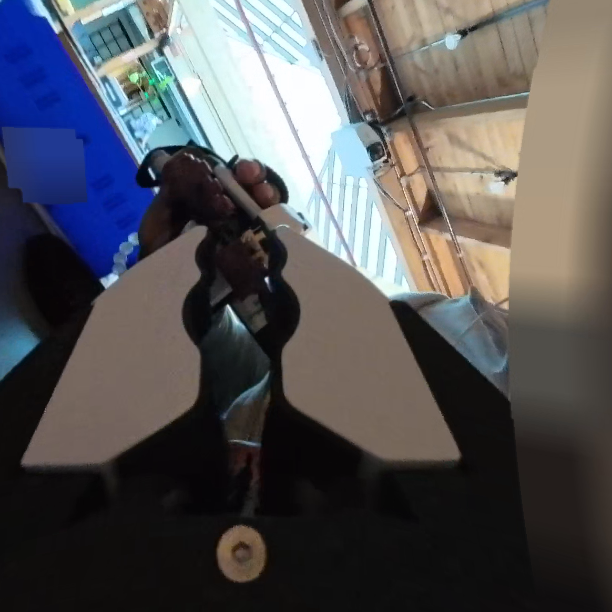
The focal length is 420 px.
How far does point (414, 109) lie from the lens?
13.788 ft

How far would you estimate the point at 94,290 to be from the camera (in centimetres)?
37.6

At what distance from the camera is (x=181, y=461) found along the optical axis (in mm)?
73

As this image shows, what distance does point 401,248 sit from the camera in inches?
194.95

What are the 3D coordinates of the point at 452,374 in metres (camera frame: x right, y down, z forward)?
(0.025, 0.011, 0.084)

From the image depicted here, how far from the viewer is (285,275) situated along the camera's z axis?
0.103 m

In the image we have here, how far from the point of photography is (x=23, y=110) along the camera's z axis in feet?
1.169

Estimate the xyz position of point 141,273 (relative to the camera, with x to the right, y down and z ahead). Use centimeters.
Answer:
(-4.1, -0.9, 10.0)

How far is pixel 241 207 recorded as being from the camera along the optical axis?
0.564 feet

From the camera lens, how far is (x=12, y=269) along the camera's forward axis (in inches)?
10.91

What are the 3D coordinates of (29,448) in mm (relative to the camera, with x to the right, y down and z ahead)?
(-43, 22, 63)

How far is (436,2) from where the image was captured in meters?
3.355
